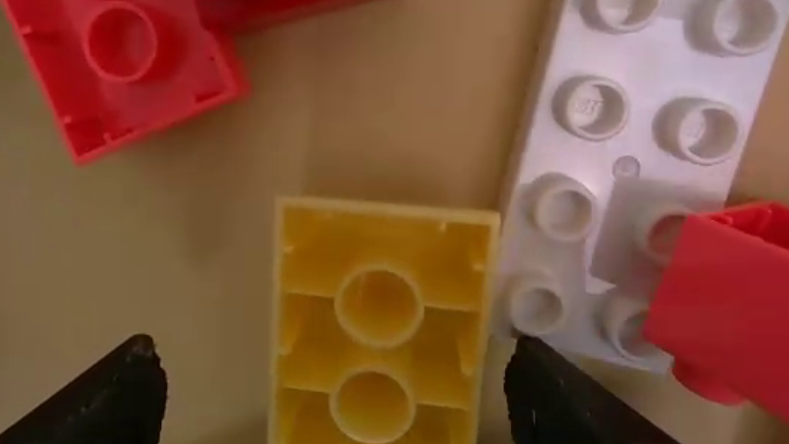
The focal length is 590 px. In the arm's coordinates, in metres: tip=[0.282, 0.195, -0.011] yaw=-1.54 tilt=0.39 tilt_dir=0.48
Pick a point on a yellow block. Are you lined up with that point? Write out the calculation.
Yellow block: at (338, 346)
Where the gripper would land: (332, 370)
Offset right in the picture ≈ 0.002 m
Offset up in the picture ≈ 0.007 m
Picture right, in the arm's axes = (cos(yaw), sin(yaw)) = (cos(-1.54), sin(-1.54)) = (0.031, -1.000)
Picture up, in the arm's axes = (-sin(yaw), cos(yaw)) = (1.000, 0.031)
Move = offset right × picture right + offset up × picture up = 0.002 × (0.031, -1.000) + 0.007 × (1.000, 0.031) = (0.007, -0.002) m
Target = tip + move = (0.282, 0.195) + (0.007, -0.002) = (0.289, 0.193) m
Distance to move = √(0.007² + (-0.002)²) = 0.007 m
Lined up (within 0.02 m)? 0.007 < 0.02, so yes
